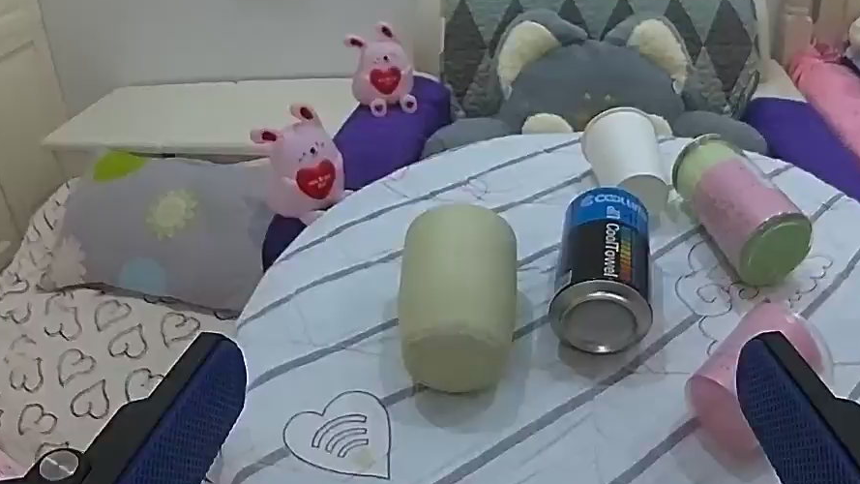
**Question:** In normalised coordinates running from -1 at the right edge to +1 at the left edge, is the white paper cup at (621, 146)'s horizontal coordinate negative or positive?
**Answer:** negative

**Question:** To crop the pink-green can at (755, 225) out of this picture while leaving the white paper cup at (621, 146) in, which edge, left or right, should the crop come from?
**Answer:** right

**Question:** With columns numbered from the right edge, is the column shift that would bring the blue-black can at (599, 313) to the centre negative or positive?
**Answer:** positive

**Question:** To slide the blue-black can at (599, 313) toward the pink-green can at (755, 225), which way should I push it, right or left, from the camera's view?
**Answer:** right

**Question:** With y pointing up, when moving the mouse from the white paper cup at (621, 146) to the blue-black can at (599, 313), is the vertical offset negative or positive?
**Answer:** negative

